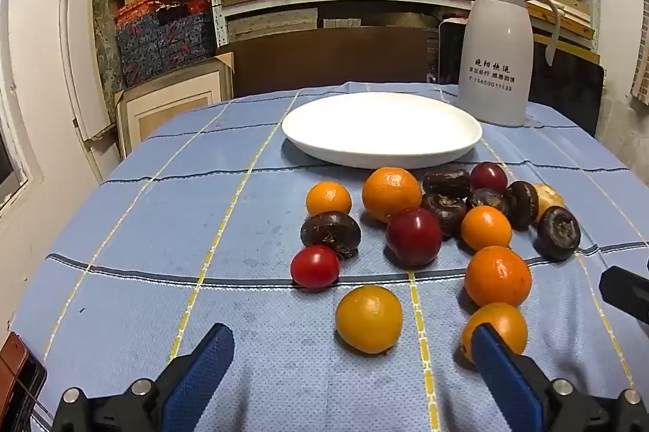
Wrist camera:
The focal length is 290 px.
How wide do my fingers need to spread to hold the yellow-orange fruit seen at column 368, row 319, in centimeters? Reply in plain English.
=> To fit around the yellow-orange fruit seen at column 368, row 319, the fingers should spread 3.6 cm.
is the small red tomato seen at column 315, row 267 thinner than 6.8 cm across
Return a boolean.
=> true
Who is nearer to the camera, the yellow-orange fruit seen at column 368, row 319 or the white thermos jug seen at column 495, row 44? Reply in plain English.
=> Of the yellow-orange fruit seen at column 368, row 319 and the white thermos jug seen at column 495, row 44, the camera is closer to the yellow-orange fruit.
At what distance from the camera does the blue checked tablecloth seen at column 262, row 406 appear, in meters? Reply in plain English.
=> Seen from the camera, the blue checked tablecloth seen at column 262, row 406 lies at a depth of 0.134 m.
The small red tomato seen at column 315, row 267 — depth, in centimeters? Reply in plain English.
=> Seen from the camera, the small red tomato seen at column 315, row 267 lies at a depth of 18.0 cm.
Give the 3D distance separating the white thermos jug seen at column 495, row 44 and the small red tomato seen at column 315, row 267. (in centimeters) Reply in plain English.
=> The 3D distance between the white thermos jug seen at column 495, row 44 and the small red tomato seen at column 315, row 267 comes to 46.7 cm.
